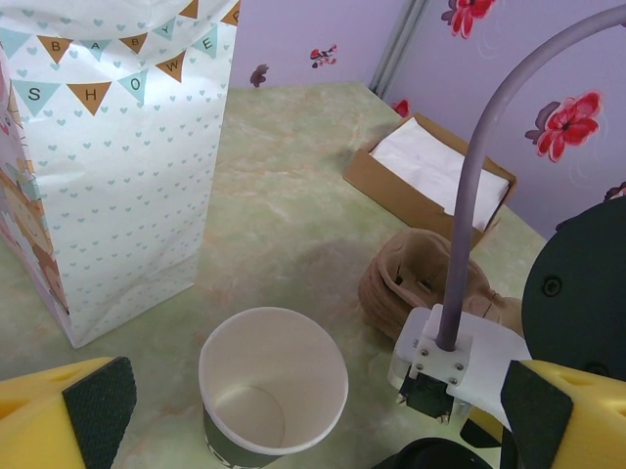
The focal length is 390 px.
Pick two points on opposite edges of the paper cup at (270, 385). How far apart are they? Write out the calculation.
True span ≈ 8.7 cm
Endpoints: (201, 393), (348, 378)
Span in the image = √((348 − 201)² + (393 − 378)²) = 148 px
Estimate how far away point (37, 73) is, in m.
0.15
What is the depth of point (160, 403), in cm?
29.6
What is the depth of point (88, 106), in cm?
17.7
